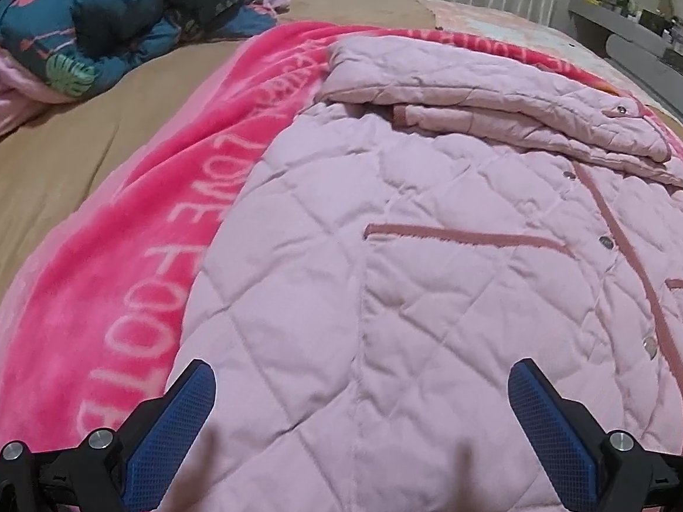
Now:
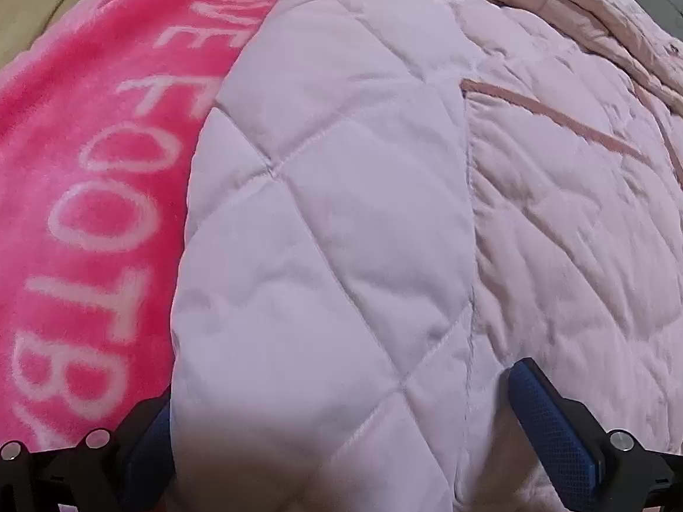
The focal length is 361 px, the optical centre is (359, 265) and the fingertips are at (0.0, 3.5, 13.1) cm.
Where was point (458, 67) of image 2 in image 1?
[367, 214]
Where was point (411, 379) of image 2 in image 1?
[302, 425]
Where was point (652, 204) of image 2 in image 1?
[540, 282]
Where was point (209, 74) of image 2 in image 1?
[203, 243]
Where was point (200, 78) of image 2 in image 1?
[198, 247]
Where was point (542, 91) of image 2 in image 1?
[443, 214]
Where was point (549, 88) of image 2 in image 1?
[447, 209]
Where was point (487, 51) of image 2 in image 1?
[401, 191]
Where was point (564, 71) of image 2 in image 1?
[477, 185]
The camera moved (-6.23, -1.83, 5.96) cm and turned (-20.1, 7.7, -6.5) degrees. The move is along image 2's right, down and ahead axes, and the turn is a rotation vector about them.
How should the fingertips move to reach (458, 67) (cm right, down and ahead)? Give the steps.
Match in image 1: (367, 214)
Lens distortion: too large to triangulate
Depth by eye ≈ 13.9 cm
Right of the camera ≈ 4.4 cm
Down from the camera ≈ -8.8 cm
From the fingertips = (right, down, depth) − fingertips = (4.4, -8.8, 13.9) − (0.0, 3.5, 13.1) = (4.4, -12.3, 0.8) cm
Would closing now pinch that exact spot? no
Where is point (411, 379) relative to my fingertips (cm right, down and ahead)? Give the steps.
Match in image 1: (302, 425)
Lens distortion: large, but it mostly cancels out here
Without the rotation = (302, 425) rotated by (20.1, -7.7, 6.5) degrees = (247, 282)
Disparity in x = 247 − 411 = -164 px
Pixels from centre = 247 − 359 = -112 px
Depth = (focal length × move right − pixels from centre × move ahead) ÷ disparity = (361 × (-6.23) − (-112) × 5.96) ÷ (-164) = (-2249.03 − (-667.52)) ÷ (-164) = -1581.51 ÷ (-164) = 9.6 cm
Right of the camera ≈ 1.4 cm
Down from the camera ≈ 3.2 cm
From the fingertips = (right, down, depth) − fingertips = (1.4, 3.2, 9.6) − (0.0, 3.5, 13.1) = (1.4, -0.3, -3.5) cm
Would closing now pinch that exact spot? maybe
